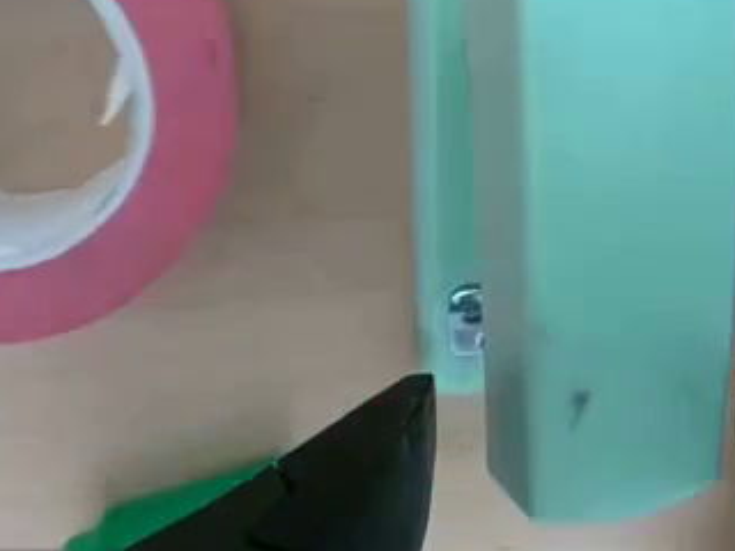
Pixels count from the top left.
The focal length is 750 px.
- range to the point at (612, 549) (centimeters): 17
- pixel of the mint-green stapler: (596, 154)
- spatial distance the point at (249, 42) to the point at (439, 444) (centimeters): 8
